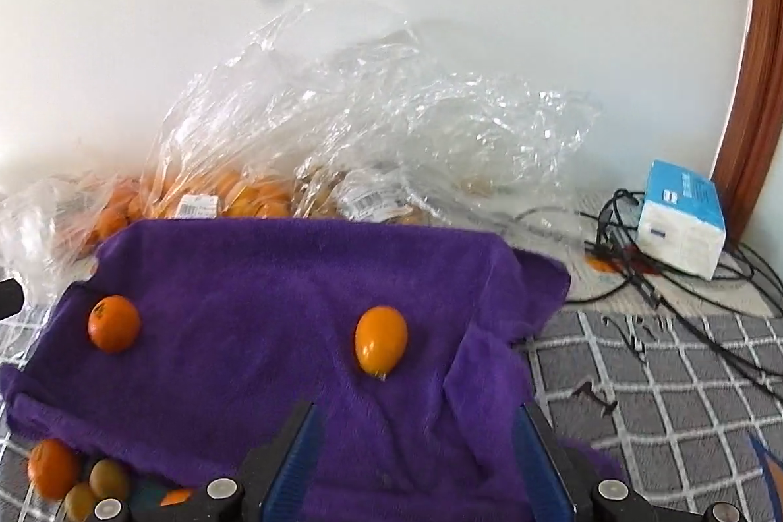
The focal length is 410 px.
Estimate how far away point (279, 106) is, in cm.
34.5
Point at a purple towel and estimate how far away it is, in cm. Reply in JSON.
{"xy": [250, 311], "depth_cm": 27.6}
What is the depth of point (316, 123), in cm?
35.7
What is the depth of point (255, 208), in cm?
34.3
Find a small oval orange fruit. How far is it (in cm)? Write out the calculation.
Pixel: (381, 335)
Endpoints: (367, 373), (392, 307)
Size in the image = √((392 - 367)² + (373 - 307)²) = 71 px
Physical size ≈ 4.1 cm
Distance = focal length · physical size / size in the image = 410 · 4.1 / 71 = 23.7 cm
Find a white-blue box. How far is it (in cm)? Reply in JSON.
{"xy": [681, 219], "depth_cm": 30.7}
